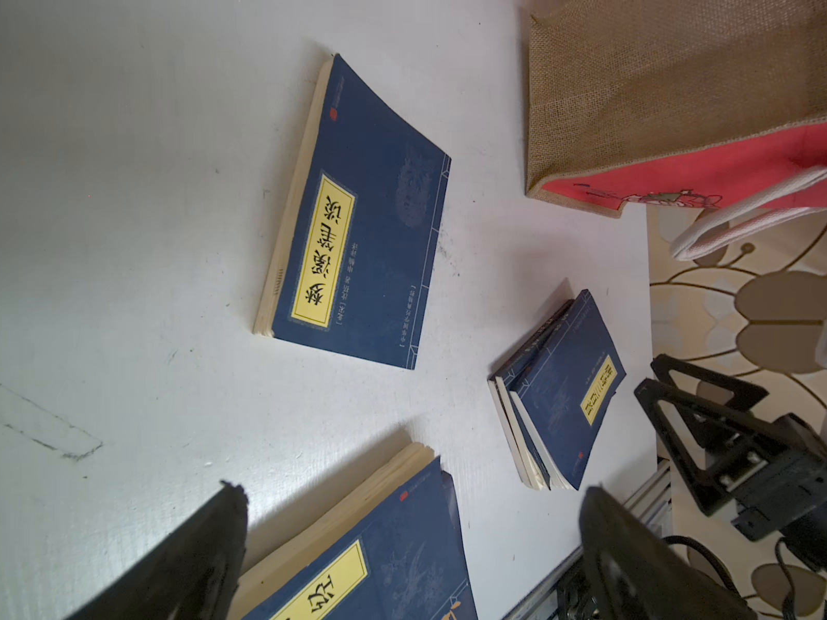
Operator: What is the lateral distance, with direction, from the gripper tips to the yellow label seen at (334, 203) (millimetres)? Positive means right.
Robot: -55
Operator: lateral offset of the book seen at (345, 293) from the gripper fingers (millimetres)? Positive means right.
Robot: -49
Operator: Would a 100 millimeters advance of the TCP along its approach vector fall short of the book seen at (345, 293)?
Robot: yes
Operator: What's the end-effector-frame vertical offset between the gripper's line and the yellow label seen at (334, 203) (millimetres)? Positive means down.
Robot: -41
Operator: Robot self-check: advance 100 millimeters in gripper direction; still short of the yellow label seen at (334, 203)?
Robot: yes
